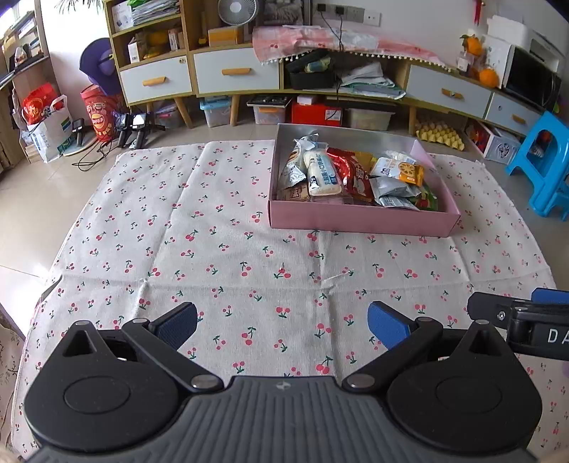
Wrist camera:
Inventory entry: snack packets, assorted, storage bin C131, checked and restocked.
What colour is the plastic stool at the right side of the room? The plastic stool is blue.
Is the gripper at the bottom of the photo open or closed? The gripper is open, with its two fingers apart.
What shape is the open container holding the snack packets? The open container is rectangular.
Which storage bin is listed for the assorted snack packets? Bin C131
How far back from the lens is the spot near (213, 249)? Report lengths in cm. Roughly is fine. 30
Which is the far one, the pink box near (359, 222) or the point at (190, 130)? point at (190, 130)
